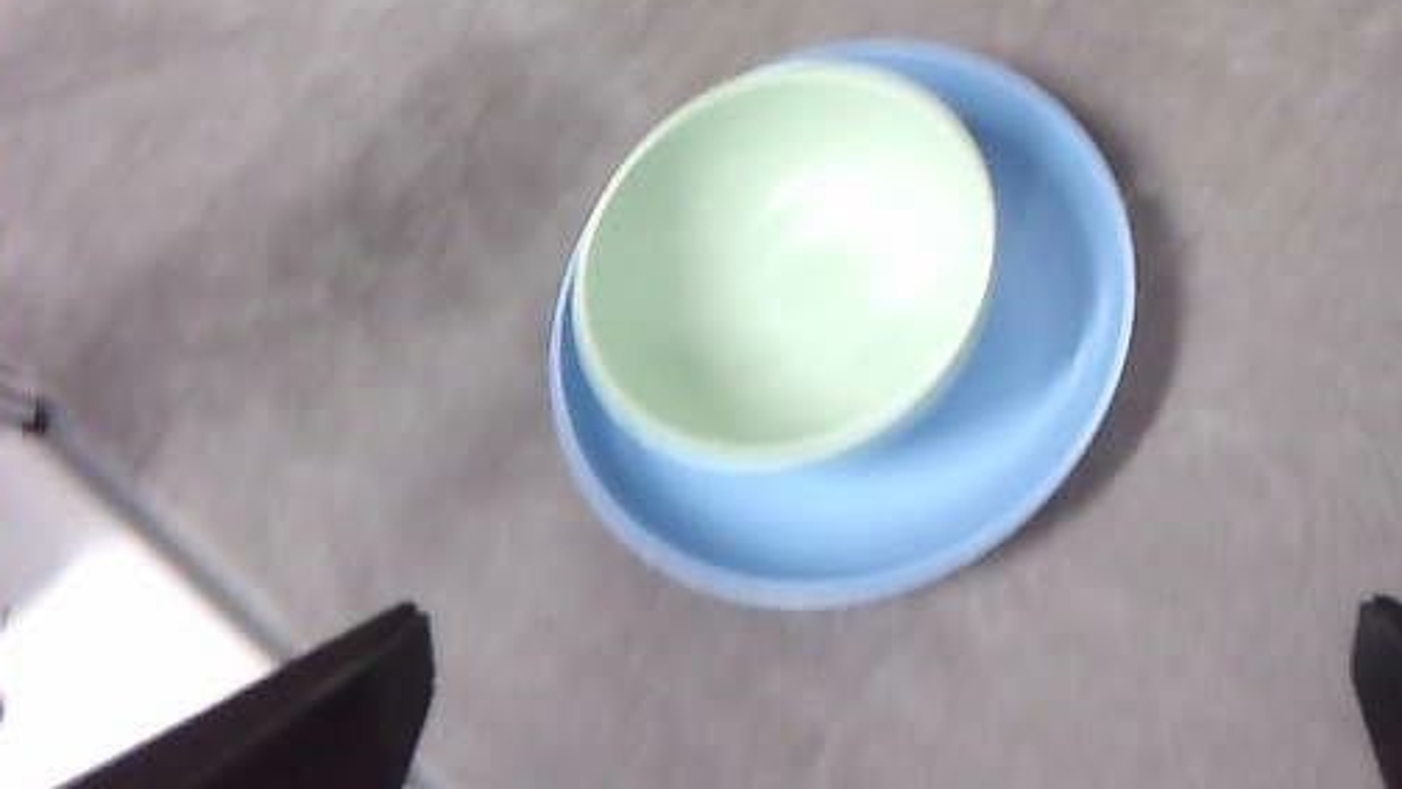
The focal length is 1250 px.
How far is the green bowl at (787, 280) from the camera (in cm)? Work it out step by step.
Real span ≈ 13.2 cm
Opposite edges: (583, 264), (990, 264)
Apparent span = 990 − 583 = 407 px
Depth = focal length × real span ÷ apparent span = 1250 × 13.2 ÷ 407 = 40.5 cm
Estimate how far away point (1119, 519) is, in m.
0.381
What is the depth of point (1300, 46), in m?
0.424
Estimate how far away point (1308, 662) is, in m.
0.351
